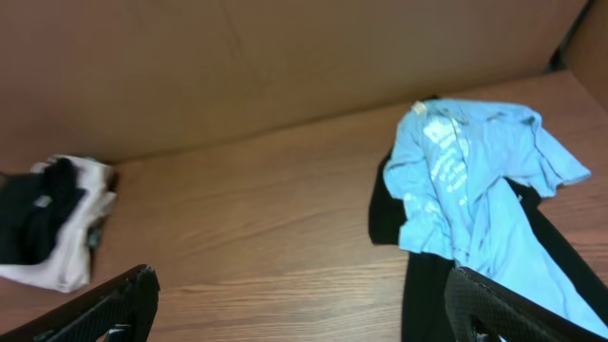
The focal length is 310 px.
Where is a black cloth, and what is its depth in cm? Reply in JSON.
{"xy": [41, 196], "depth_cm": 71.2}
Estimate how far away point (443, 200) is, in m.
0.570
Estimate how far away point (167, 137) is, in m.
0.801
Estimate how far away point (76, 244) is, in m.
0.694
